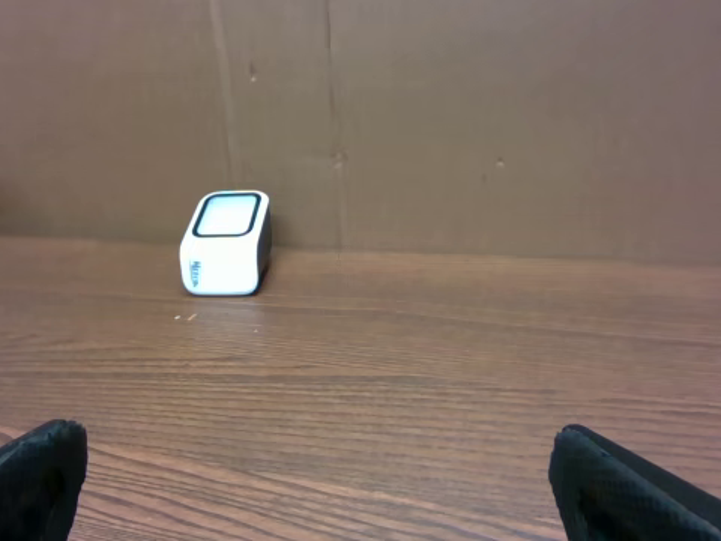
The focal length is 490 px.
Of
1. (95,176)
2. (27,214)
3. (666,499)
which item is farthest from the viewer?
(27,214)

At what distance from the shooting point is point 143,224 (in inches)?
28.46

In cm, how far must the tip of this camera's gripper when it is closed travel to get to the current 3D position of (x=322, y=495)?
23.5

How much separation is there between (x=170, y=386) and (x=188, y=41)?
0.431 meters

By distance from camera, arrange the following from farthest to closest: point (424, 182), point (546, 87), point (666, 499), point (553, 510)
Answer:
1. point (424, 182)
2. point (546, 87)
3. point (553, 510)
4. point (666, 499)

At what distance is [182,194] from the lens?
685mm

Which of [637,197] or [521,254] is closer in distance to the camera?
[637,197]

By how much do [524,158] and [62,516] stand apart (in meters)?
0.573

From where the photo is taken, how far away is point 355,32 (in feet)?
1.798

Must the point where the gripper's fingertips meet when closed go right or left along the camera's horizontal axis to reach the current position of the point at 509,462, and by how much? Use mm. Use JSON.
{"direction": "right", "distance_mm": 105}

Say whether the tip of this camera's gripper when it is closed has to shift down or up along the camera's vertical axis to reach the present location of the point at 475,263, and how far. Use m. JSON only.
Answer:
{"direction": "up", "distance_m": 0.043}

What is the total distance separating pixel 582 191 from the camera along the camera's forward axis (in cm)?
57.8

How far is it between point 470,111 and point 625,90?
155mm

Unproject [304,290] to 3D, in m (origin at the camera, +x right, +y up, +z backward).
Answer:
(-0.066, -0.023, -0.558)

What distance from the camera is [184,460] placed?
0.329 m

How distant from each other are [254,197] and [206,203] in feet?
0.197

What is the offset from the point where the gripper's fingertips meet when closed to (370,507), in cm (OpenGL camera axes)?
(1.4, -10.9, -20.2)

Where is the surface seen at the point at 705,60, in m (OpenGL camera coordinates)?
(0.336, 0.206, -0.503)

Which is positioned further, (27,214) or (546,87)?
(27,214)

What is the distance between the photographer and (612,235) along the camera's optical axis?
59.3cm

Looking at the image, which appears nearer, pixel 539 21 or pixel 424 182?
pixel 539 21

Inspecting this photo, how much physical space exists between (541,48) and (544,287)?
0.252 metres

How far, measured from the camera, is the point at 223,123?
0.627 metres

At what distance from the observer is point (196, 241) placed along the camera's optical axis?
20.99 inches

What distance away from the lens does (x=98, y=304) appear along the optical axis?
540 mm

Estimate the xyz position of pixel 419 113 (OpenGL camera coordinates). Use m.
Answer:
(0.068, 0.183, -0.574)

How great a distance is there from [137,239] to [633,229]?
68.0 cm
